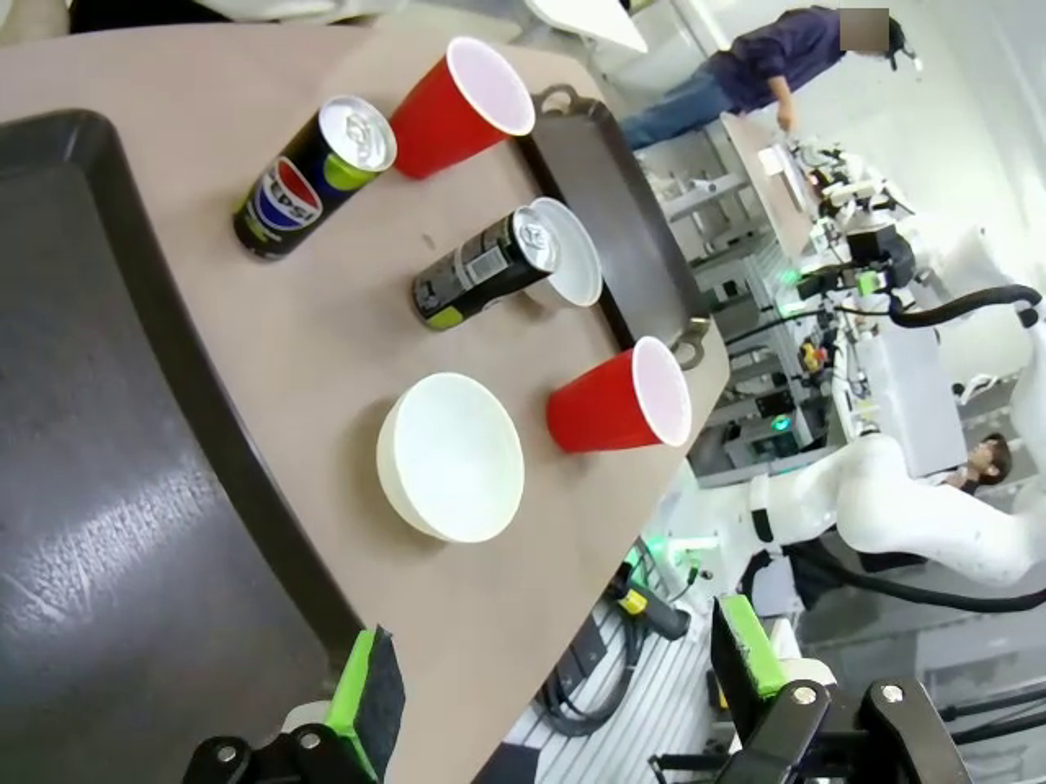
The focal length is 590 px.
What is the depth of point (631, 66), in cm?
320.3
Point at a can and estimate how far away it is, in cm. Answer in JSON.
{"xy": [344, 147], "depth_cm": 27.8}
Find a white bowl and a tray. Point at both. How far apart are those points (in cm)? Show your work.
White bowl: at (448, 441), depth ≈ 38.2 cm
Tray: at (154, 632), depth ≈ 24.1 cm
Gap across the image ≈ 16.3 cm
Depth gap = 38.2 - 24.1 = 14.1 cm
Distance = √(gap across the image² + depth gap²) = √(16.3² + 14.1²) = 21.6 cm
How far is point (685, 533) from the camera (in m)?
0.893
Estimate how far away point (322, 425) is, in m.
0.360
